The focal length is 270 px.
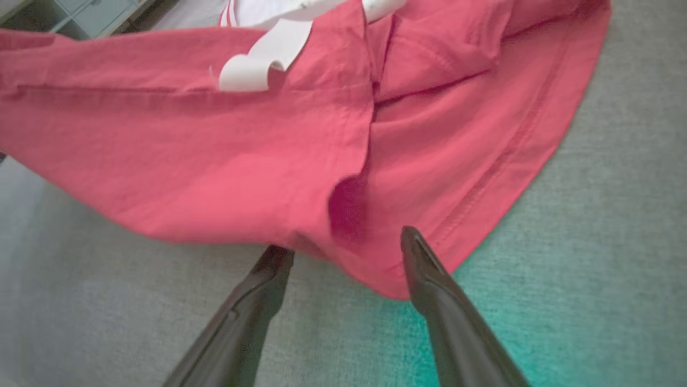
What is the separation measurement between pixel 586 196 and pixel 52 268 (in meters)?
0.319

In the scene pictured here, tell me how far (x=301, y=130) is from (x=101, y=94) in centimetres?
11.7

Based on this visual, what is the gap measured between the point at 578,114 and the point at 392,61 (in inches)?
3.43

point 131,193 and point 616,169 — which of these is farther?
point 131,193

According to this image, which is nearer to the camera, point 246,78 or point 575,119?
point 575,119

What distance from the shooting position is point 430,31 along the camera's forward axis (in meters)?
0.129

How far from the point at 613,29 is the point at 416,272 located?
0.540ft

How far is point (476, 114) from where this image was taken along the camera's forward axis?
123 mm

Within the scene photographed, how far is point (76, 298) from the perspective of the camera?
162 millimetres

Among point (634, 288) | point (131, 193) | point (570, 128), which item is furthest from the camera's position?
point (131, 193)

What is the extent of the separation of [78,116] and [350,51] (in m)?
0.156

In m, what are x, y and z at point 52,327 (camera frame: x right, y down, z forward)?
(-0.189, 0.073, 0.161)

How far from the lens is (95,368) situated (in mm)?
138

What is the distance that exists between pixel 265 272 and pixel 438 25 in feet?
0.475

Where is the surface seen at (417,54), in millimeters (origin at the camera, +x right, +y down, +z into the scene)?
(36, -80, 130)

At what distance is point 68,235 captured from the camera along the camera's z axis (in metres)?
0.191

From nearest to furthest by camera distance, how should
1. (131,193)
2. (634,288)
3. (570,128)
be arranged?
(634,288), (570,128), (131,193)

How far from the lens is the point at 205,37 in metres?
0.146

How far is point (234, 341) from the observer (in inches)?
2.48

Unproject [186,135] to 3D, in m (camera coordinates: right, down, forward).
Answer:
(-0.083, -0.042, 0.138)

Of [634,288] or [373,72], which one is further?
[373,72]

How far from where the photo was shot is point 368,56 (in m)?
0.131

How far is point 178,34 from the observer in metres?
0.145
